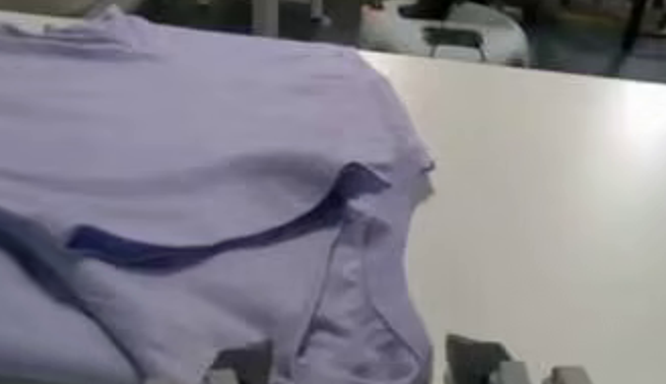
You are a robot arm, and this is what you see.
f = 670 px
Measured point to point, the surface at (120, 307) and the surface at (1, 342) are 1.6 in apart.
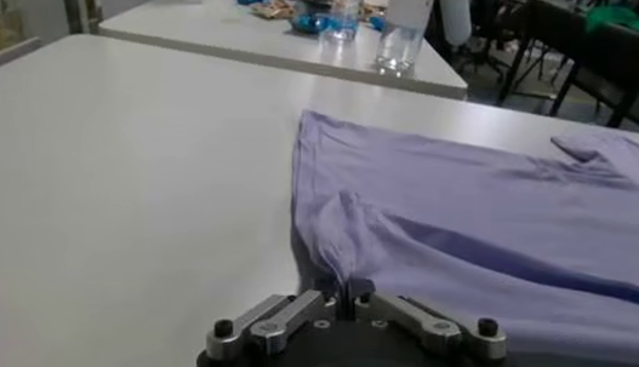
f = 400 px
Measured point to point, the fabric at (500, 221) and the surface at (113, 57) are 19.3 in apart.
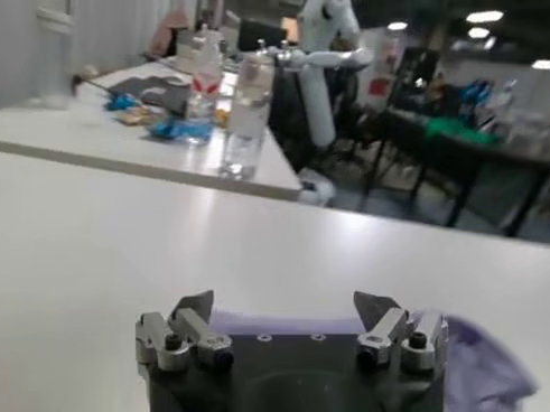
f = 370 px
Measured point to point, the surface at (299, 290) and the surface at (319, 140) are 74.6 in apart.
